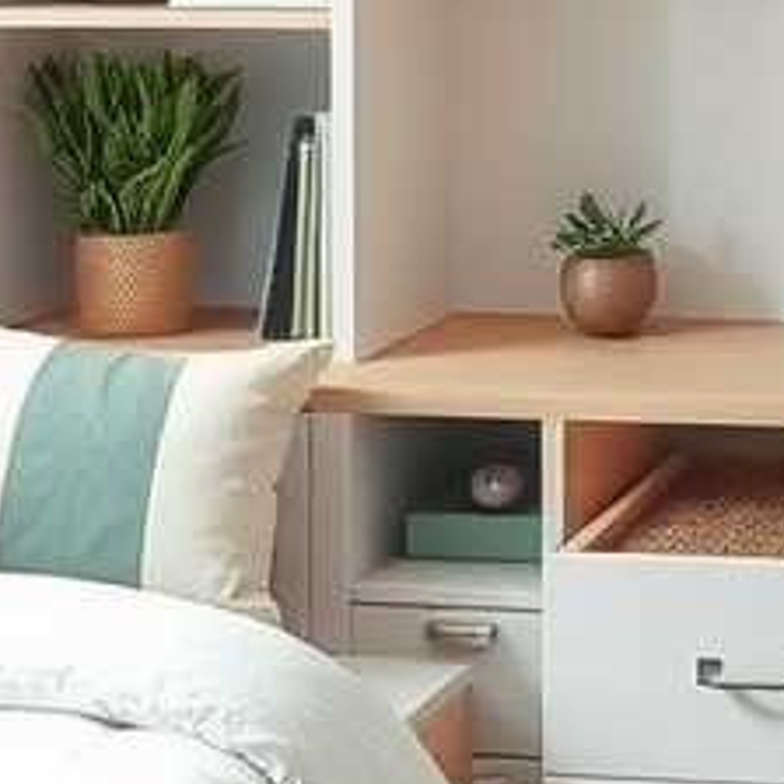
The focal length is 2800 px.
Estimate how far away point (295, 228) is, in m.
3.42
